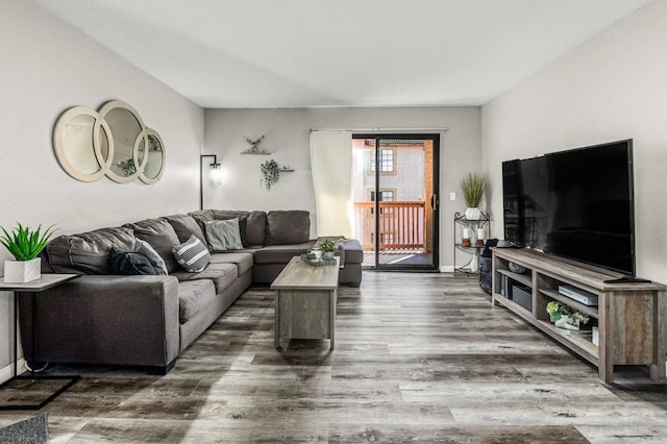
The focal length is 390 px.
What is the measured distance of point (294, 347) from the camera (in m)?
3.01

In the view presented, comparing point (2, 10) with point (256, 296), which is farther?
point (256, 296)

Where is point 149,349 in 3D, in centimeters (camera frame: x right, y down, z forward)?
(-118, 82, 251)

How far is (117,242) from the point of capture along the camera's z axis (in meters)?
3.06

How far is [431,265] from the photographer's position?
6.02 meters

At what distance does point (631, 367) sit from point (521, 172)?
6.23 ft

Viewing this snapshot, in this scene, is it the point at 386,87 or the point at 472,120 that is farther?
the point at 472,120

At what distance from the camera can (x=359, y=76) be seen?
4.30 metres

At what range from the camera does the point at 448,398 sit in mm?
2238

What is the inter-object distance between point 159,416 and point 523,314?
2.99m

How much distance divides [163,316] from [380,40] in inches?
108

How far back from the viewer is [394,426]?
1962mm

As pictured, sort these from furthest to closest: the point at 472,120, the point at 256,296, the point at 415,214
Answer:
the point at 415,214 > the point at 472,120 > the point at 256,296

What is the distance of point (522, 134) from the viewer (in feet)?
14.8

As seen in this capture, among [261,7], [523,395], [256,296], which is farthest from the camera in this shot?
[256,296]

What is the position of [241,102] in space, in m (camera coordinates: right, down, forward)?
(-1.30, -1.68, 5.48)

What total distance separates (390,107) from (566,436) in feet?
15.7

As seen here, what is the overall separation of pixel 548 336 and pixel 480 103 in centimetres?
359

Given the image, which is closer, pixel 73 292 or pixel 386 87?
pixel 73 292

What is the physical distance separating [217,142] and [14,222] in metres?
3.61

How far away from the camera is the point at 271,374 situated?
2547mm

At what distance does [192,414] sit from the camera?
208 centimetres

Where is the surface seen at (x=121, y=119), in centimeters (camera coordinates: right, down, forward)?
(-200, -97, 368)
